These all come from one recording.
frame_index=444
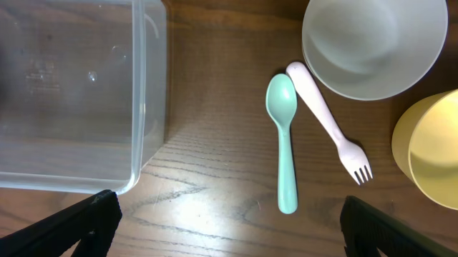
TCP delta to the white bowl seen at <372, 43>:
right: 0.151 m, up: 0.052 m and forward: 0.185 m
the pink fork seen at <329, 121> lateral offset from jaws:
right: 0.112 m
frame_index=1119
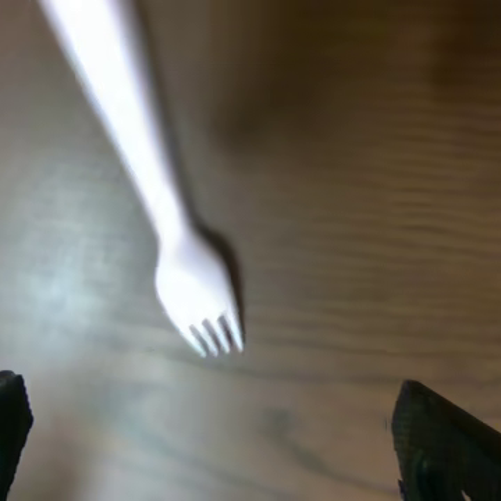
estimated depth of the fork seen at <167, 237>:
0.168 m
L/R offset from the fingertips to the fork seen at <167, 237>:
left: 0.014 m
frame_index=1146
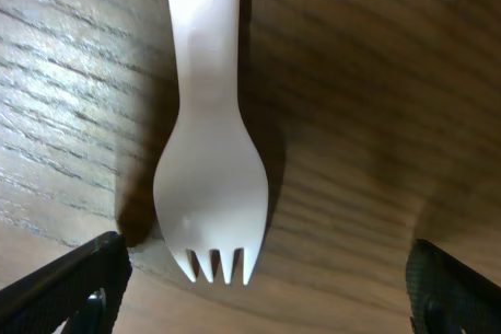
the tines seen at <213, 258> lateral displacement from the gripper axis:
left: 0.013 m
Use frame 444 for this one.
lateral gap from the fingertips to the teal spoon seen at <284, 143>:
right: 0.064 m
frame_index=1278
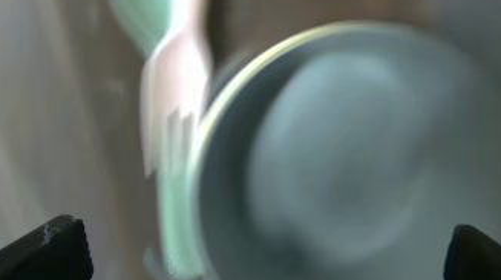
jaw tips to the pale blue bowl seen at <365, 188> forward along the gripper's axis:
0.100 m
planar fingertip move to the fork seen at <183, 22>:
left: 0.033 m and up: 0.007 m
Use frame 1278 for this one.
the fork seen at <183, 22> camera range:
0.209 m
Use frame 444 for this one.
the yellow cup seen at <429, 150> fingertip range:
0.273 m
